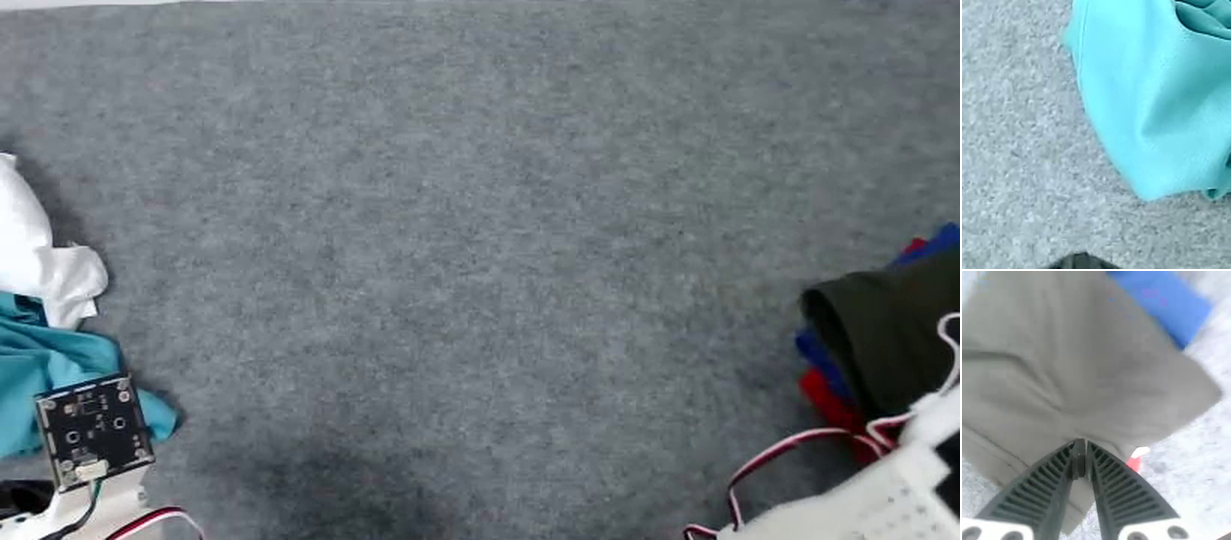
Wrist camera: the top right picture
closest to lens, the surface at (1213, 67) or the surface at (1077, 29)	the surface at (1213, 67)
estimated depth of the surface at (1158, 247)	29 cm
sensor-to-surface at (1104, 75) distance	28 cm
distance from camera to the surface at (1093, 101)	29 cm
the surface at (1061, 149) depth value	36 cm
